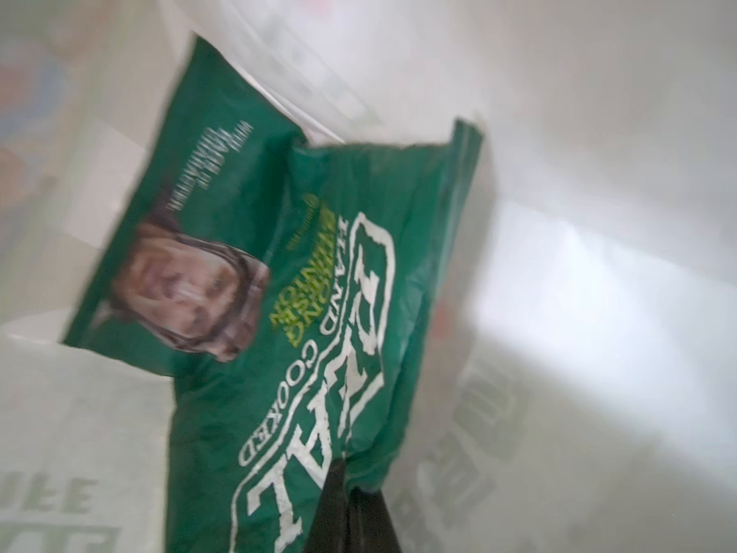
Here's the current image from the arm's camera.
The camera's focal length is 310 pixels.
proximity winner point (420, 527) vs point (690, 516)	point (690, 516)
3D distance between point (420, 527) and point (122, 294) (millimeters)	189
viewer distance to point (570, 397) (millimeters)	129
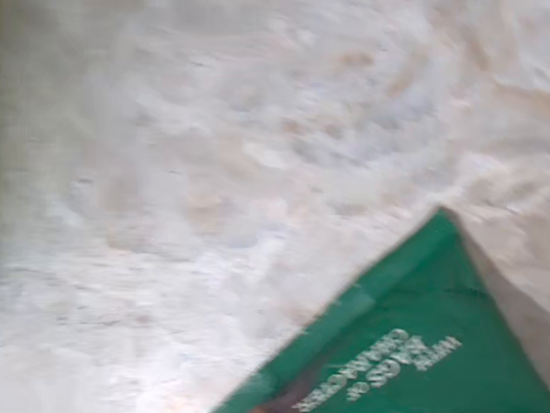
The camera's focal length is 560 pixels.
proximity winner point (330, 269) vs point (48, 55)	point (330, 269)
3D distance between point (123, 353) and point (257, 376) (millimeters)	65
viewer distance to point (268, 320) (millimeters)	239
